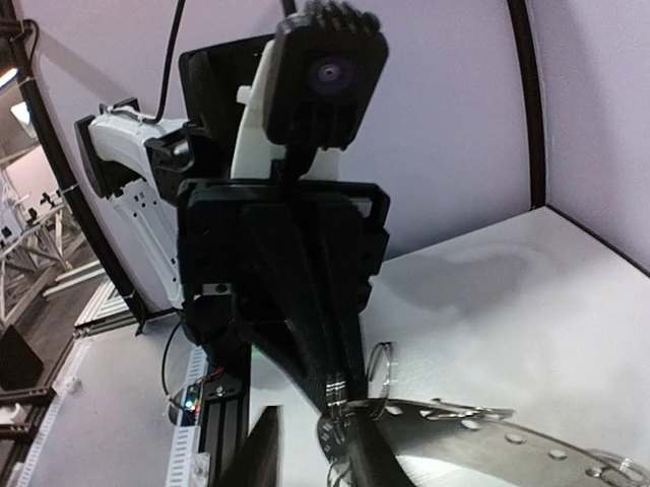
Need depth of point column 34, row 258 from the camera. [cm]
340.5 cm

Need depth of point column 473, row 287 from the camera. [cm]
56.1 cm

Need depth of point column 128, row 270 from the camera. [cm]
72.7 cm

